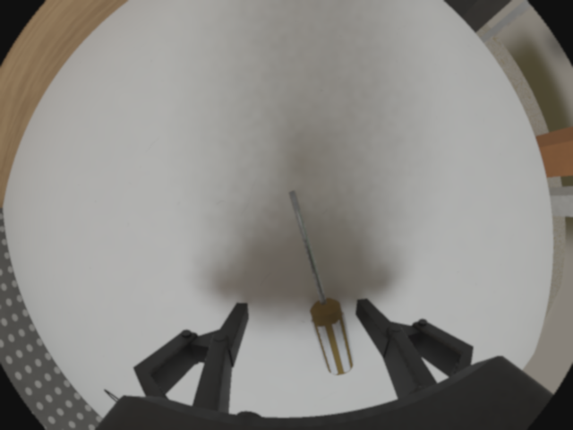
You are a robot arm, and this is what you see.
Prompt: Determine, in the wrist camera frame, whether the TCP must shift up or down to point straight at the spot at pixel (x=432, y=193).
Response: up

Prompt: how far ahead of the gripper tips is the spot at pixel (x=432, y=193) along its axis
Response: approximately 0.4 in

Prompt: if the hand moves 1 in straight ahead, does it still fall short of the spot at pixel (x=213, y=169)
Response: nope

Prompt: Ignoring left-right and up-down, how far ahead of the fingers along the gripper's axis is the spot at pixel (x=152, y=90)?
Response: approximately 0.6 in

